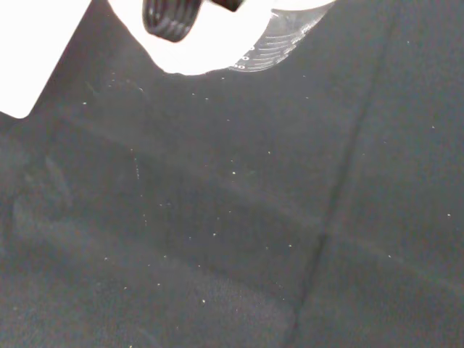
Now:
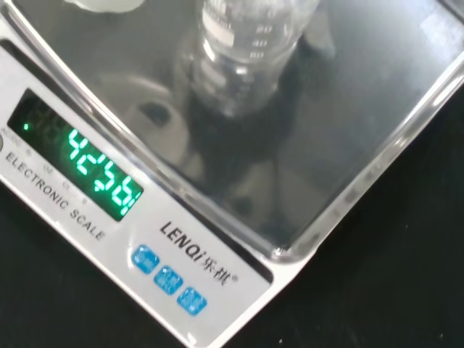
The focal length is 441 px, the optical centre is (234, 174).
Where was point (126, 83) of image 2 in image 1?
out of view
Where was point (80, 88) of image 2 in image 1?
out of view
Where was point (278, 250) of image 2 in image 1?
out of view
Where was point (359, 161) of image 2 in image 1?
out of view
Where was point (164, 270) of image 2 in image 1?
out of view
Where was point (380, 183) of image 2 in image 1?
out of view
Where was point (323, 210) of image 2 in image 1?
out of view
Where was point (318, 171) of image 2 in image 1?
out of view
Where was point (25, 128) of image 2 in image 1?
out of view
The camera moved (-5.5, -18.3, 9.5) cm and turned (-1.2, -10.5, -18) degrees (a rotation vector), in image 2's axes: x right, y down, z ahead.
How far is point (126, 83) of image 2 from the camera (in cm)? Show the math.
Match in image 1: out of view, so can't triangulate
Depth ≈ 19.4 cm
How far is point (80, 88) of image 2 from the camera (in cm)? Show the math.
Match in image 1: out of view, so can't triangulate
Depth ≈ 18.9 cm
